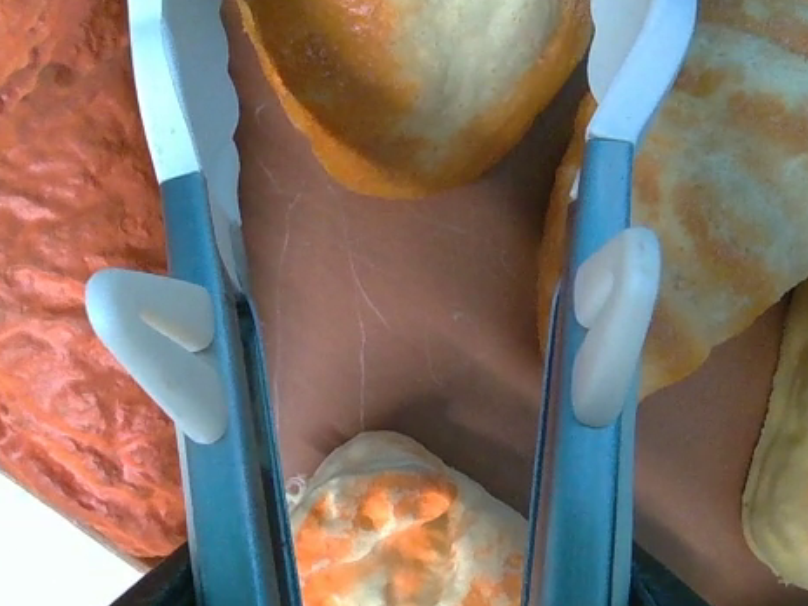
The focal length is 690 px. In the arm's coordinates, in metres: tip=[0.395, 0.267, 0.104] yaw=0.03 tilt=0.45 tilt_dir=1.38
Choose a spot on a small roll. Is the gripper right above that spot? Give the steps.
Small roll: pixel (413, 598)
Going straight down, the gripper lands at: (383, 476)
Offset right in the image ≈ 0.006 m
Offset up in the image ≈ -0.026 m
Image right, in the arm's axes = (cos(yaw), sin(yaw)) = (cos(0.03), sin(0.03)) = (1.000, 0.030)
Image up, in the arm's axes = (-sin(yaw), cos(yaw)) = (-0.030, 1.000)
Move = offset right × image right + offset up × image up = 0.006 × (1.000, 0.030) + (-0.026) × (-0.030, 1.000) = (0.007, -0.026) m
New position = tip + move = (0.395, 0.267) + (0.007, -0.026) = (0.402, 0.241) m
Distance to move = √(0.007² + (-0.026)²) = 0.027 m
Lined up (within 0.02 m)? 0.027 ≥ 0.02, so no
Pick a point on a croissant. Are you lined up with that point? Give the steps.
Croissant: pixel (761, 145)
Going straight down, the gripper lands at: (383, 476)
Offset right in the image ≈ 0.078 m
Offset up in the image ≈ 0.068 m
Image right, in the arm's axes = (cos(yaw), sin(yaw)) = (cos(0.03), sin(0.03)) = (1.000, 0.030)
Image up, in the arm's axes = (-sin(yaw), cos(yaw)) = (-0.030, 1.000)
Move = offset right × image right + offset up × image up = 0.078 × (1.000, 0.030) + 0.068 × (-0.030, 1.000) = (0.076, 0.070) m
New position = tip + move = (0.395, 0.267) + (0.076, 0.070) = (0.471, 0.337) m
Distance to move = √(0.076² + 0.070²) = 0.103 m
Lined up (within 0.02 m)? 0.103 ≥ 0.02, so no
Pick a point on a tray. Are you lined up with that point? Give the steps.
Tray: pixel (396, 302)
Going straight down, the gripper lands at: (383, 476)
Offset right in the image ≈ 0.007 m
Offset up in the image ≈ 0.037 m
Image right, in the arm's axes = (cos(yaw), sin(yaw)) = (cos(0.03), sin(0.03)) = (1.000, 0.030)
Image up, in the arm's axes = (-sin(yaw), cos(yaw)) = (-0.030, 1.000)
Move = offset right × image right + offset up × image up = 0.007 × (1.000, 0.030) + 0.037 × (-0.030, 1.000) = (0.006, 0.037) m
New position = tip + move = (0.395, 0.267) + (0.006, 0.037) = (0.401, 0.304) m
Distance to move = √(0.006² + 0.037²) = 0.037 m
Lined up (within 0.02 m)? 0.037 ≥ 0.02, so no
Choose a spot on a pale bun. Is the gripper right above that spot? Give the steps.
Pale bun: pixel (413, 93)
Going straight down, the gripper lands at: (383, 476)
Offset right in the image ≈ 0.007 m
Offset up in the image ≈ 0.080 m
Image right, in the arm's axes = (cos(yaw), sin(yaw)) = (cos(0.03), sin(0.03)) = (1.000, 0.030)
Image up, in the arm's axes = (-sin(yaw), cos(yaw)) = (-0.030, 1.000)
Move = offset right × image right + offset up × image up = 0.007 × (1.000, 0.030) + 0.080 × (-0.030, 1.000) = (0.005, 0.080) m
New position = tip + move = (0.395, 0.267) + (0.005, 0.080) = (0.400, 0.347) m
Distance to move = √(0.005² + 0.080²) = 0.080 m
Lined up (within 0.02 m)? 0.080 ≥ 0.02, so no
